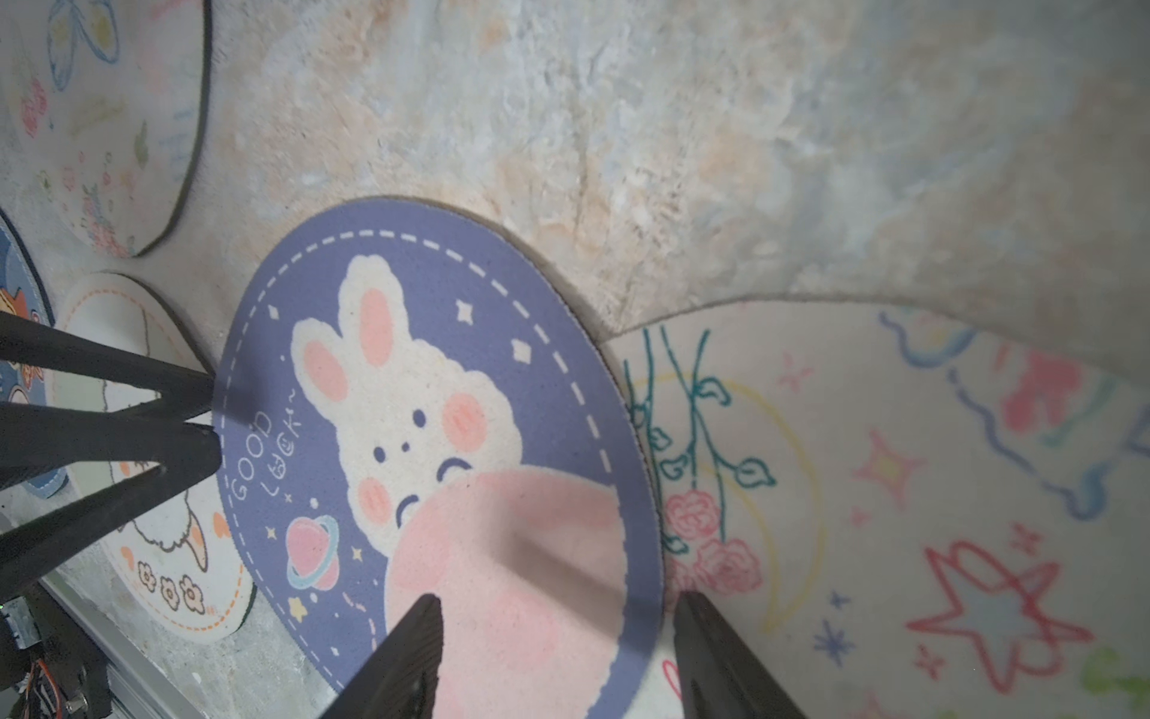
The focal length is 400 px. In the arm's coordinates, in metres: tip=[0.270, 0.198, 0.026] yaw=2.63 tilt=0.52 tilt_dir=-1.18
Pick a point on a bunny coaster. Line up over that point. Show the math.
Bunny coaster: at (433, 460)
Spot straight below the gripper: (583, 573)
Offset right in the picture ≈ -0.049 m
Offset up in the picture ≈ 0.022 m
Picture right, in the arm's axes = (cos(yaw), sin(yaw)) = (cos(2.63), sin(2.63)) = (-0.872, 0.490)
Picture up, in the arm's axes = (-sin(yaw), cos(yaw)) = (-0.490, -0.872)
Move = offset right × picture right + offset up × picture up = -0.049 × (-0.872, 0.490) + 0.022 × (-0.490, -0.872) = (0.032, -0.043) m
New position = tip + move = (0.270, 0.198) + (0.032, -0.043) = (0.302, 0.155) m
Distance to move = √(0.032² + (-0.043)²) = 0.054 m
Lined up before moving (within 0.02 m)? 0.054 ≥ 0.02, so no
